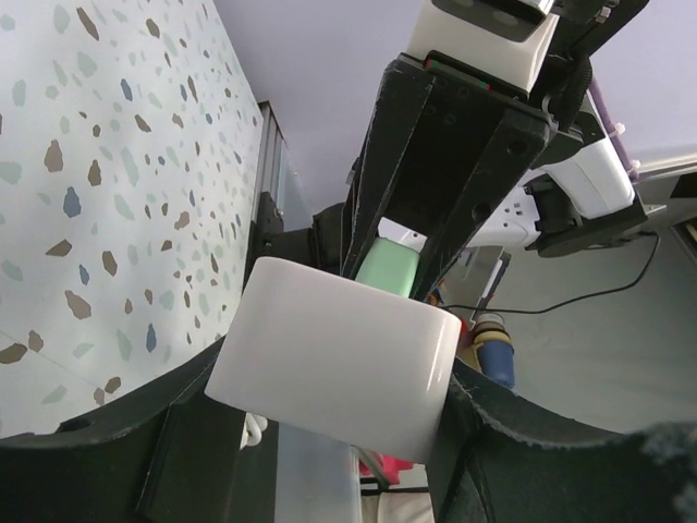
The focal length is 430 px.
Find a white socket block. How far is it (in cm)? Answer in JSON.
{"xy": [334, 356], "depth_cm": 8.4}
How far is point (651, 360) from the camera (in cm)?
254.1
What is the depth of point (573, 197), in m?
0.435
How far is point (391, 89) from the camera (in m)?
0.174
